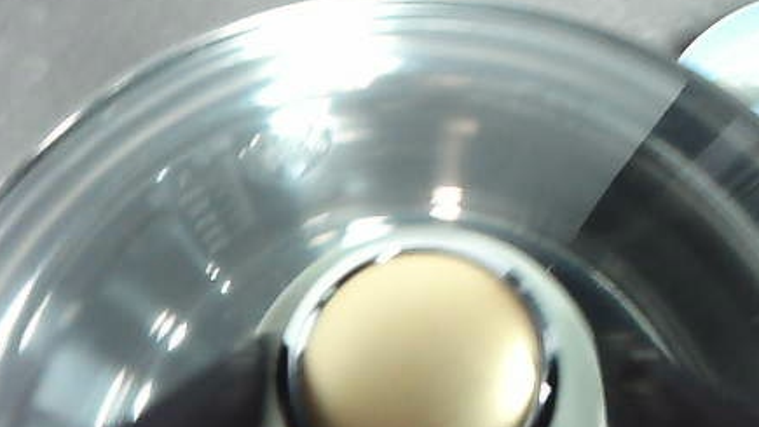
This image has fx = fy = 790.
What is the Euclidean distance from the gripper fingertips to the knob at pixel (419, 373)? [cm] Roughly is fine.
1 cm

